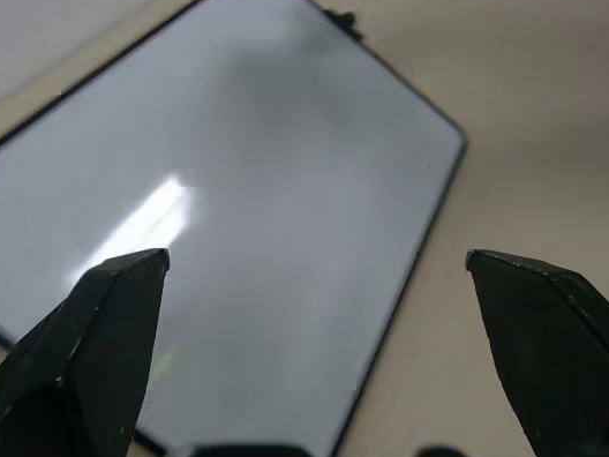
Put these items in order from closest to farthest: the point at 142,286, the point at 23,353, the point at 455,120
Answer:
the point at 23,353
the point at 142,286
the point at 455,120

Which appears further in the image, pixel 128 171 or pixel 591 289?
pixel 128 171

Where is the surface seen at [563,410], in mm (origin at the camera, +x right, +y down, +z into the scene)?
(41, 29, 73)

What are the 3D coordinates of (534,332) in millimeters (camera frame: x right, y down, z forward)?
(40, 18, 81)

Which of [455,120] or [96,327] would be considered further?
[455,120]

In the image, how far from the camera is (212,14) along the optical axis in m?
0.26

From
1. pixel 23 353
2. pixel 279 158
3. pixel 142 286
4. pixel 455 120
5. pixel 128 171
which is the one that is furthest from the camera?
pixel 455 120

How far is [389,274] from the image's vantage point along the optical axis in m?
0.24

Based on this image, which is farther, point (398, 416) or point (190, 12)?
point (190, 12)

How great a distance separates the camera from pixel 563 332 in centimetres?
7.3

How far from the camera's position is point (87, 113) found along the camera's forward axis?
0.20 m

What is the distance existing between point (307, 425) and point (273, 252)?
0.08m

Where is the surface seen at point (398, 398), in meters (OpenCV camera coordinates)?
(0.043, 0.079, 0.212)

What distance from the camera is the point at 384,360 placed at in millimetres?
221

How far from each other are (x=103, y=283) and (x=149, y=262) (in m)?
0.02

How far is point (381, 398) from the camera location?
21.1cm

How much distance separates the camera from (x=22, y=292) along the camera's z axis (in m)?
0.15

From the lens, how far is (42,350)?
6.0cm

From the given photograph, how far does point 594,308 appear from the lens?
7.1 centimetres

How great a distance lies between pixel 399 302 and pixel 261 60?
0.15 meters

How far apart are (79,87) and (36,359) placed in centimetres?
18.2

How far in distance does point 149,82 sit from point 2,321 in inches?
4.97
